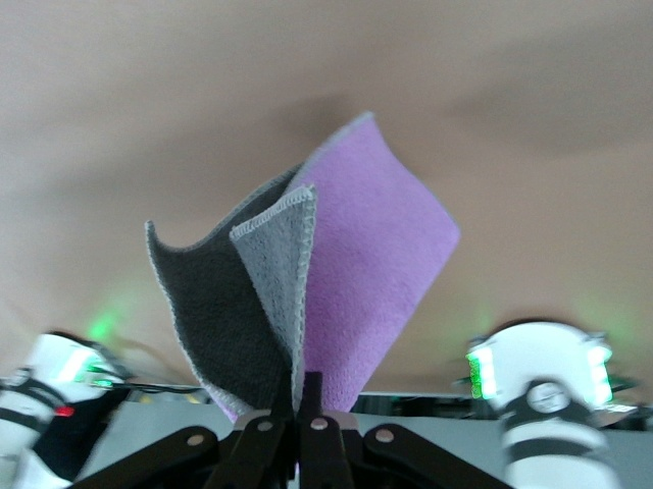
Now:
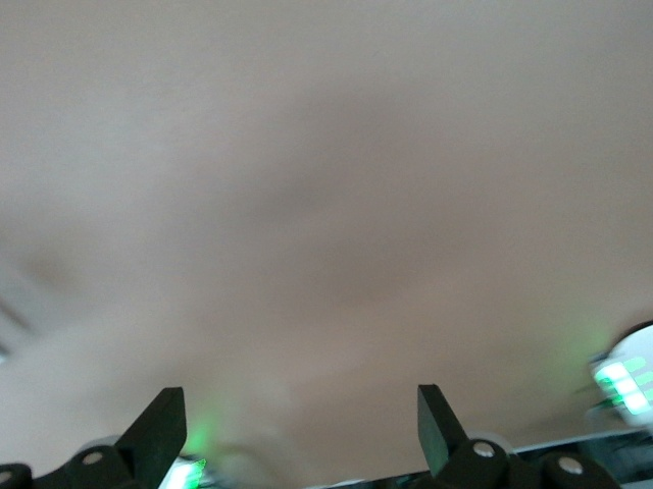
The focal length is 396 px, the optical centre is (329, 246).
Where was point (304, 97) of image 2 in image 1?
out of view
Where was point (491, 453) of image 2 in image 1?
on the gripper
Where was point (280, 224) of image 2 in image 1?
[165, 145]
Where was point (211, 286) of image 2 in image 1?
[96, 194]
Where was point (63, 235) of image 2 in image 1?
out of view
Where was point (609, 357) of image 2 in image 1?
[488, 340]
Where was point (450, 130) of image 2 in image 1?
[361, 80]
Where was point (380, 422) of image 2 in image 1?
hidden
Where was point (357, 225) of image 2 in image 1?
[251, 164]
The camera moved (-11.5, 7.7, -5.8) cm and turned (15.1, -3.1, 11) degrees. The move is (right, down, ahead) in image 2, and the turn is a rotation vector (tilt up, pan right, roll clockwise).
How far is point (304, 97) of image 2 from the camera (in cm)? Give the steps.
In image 1: out of view, so can't triangulate
Depth ≈ 48.2 cm
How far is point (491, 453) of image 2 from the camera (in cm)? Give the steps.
In image 1: it moves with the camera, so can't triangulate
Depth ≈ 10.0 cm
